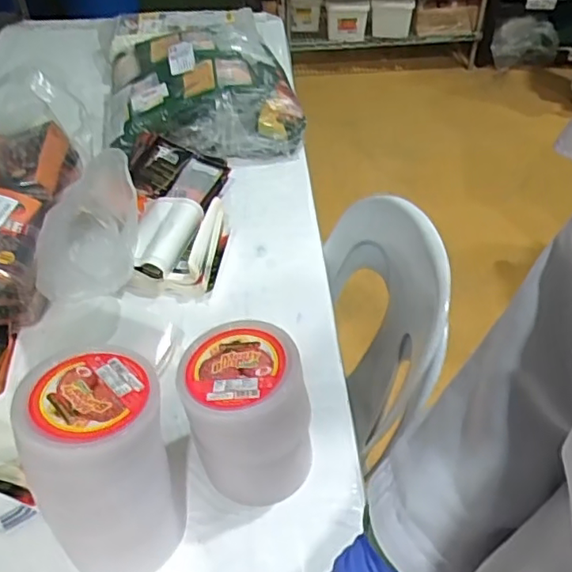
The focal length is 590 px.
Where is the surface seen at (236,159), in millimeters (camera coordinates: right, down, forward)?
(-94, -239, 1107)

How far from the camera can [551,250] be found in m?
0.353

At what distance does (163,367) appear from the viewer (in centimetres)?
75.2

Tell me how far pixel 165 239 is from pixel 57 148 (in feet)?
0.839

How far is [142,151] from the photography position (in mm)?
1039

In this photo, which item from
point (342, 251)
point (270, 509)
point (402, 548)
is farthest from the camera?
point (342, 251)

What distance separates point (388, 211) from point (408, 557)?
1.797 ft

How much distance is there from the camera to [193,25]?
1.361 meters

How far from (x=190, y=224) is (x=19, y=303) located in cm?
26.8

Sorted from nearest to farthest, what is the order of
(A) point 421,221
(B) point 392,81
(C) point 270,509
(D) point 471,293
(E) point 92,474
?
1. (E) point 92,474
2. (C) point 270,509
3. (A) point 421,221
4. (D) point 471,293
5. (B) point 392,81

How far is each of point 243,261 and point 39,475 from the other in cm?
50.1

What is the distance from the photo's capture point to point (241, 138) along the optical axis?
3.543 feet

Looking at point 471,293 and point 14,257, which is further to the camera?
point 471,293

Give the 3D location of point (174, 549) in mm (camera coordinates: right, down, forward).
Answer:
(-112, 264, 604)

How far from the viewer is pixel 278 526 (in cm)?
61.5

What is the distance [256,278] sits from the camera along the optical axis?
90.5 centimetres

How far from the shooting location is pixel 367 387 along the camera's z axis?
3.246 ft

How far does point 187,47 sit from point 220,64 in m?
0.079

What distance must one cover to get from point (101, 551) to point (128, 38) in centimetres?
113.7

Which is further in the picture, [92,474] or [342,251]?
[342,251]

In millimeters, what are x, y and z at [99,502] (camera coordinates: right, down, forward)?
(-157, 182, 502)

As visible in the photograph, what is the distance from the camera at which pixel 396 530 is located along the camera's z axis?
1.269 feet
